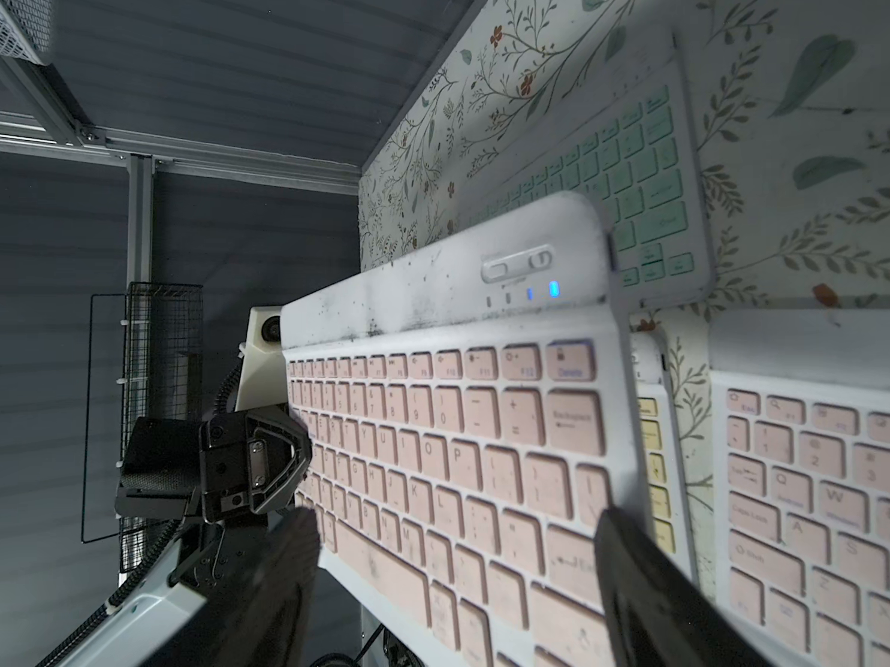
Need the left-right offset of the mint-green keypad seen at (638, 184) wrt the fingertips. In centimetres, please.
right 10

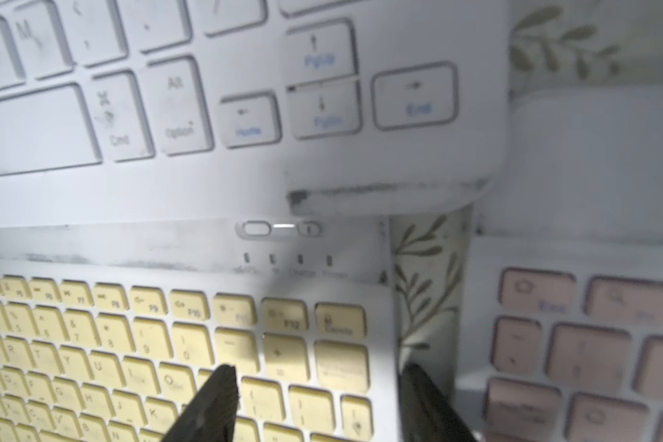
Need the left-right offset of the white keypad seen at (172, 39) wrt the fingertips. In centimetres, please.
left 3

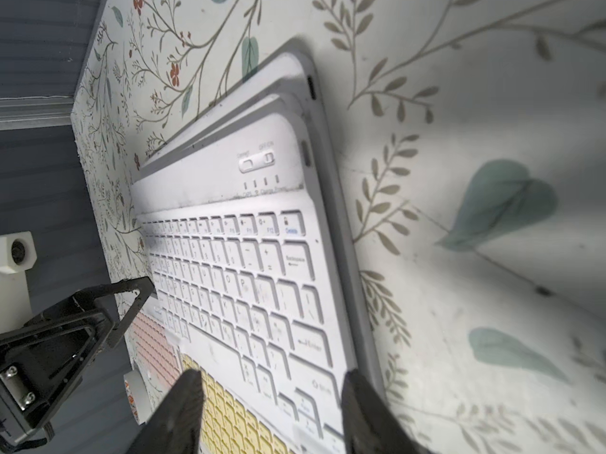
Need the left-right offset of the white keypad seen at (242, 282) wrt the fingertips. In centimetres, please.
left 2

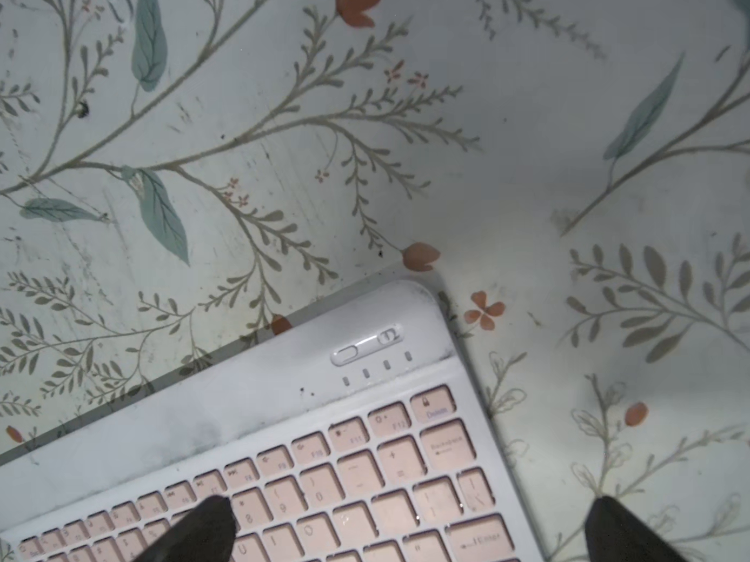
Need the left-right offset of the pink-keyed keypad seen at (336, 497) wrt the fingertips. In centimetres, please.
left 3

